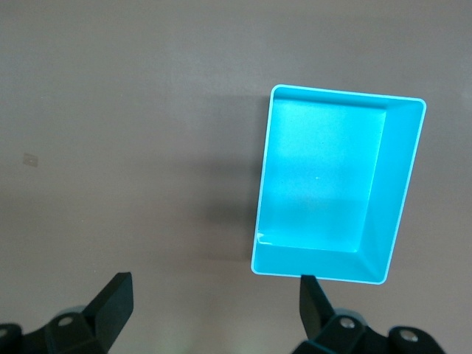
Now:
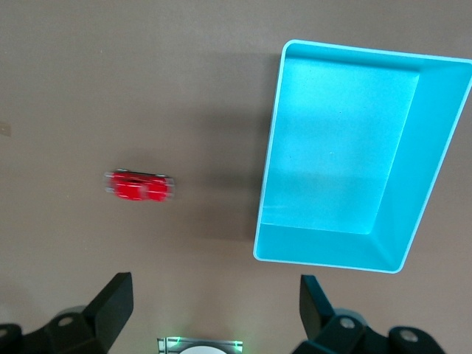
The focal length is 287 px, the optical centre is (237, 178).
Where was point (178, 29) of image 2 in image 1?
[185, 77]
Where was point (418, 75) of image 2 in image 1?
[385, 112]
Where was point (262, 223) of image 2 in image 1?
[259, 242]
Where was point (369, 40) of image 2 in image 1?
[342, 85]
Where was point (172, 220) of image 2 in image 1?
[177, 243]
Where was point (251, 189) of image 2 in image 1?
[248, 212]
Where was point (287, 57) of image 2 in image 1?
[276, 98]
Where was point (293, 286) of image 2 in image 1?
[290, 306]
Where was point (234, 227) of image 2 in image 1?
[233, 248]
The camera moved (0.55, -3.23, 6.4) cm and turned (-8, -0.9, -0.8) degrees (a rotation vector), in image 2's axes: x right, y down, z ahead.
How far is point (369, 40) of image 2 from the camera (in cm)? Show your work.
In image 1: (342, 85)
Lens distortion: small
With the camera's turn undone = (342, 85) rotated by (8, 0.9, 0.8) degrees = (355, 39)
Parallax in x = 355 - 369 = -14 px
Pixels from centre = 355 - 237 = 118 px
Depth = (focal length * move right - pixels from centre * move ahead) / parallax = (287 * 0.55 - 118 * 6.4) / (-14) = (157.85 - 755.2) / (-14) = -597.35 / (-14) = 42.7 cm
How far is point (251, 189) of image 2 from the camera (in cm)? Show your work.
In image 1: (248, 212)
Lens distortion: small
With the camera's turn undone = (248, 212) rotated by (8, 0.9, 0.8) degrees = (252, 172)
Parallax in y = 172 - 189 = -17 px
Pixels from centre = 172 - 178 = -6 px
Depth = (focal length * move down - pixels from centre * move ahead) / parallax = (287 * (-3.23) - (-6) * 6.4) / (-17) = (-927.01 - (-38.4)) / (-17) = -888.61 / (-17) = 52.3 cm
